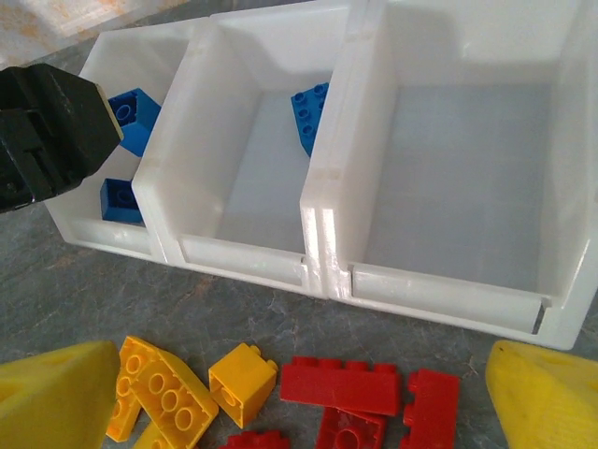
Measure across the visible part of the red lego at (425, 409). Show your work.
Physical span ≈ 2.4 cm
Edge pixels: (405, 407), (456, 414)
Span in pixels = √((456 - 405)² + (414 - 407)²) = 51 px
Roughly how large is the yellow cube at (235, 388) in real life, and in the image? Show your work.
Physical span ≈ 4.3 cm
Edge pixels: (219, 404), (267, 360)
Span in pixels = √((267 - 219)² + (404 - 360)²) = 65 px
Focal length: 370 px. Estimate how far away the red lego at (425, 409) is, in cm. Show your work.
Depth = focal length × physical span / span in pixels = 370 × 2.4 / 51 = 17.4 cm
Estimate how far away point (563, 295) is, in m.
0.157
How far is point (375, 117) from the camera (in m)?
0.225
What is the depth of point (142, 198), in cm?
23.8
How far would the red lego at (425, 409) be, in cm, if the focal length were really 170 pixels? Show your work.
Depth = focal length × physical span / span in pixels = 170 × 2.4 / 51 = 8.0 cm
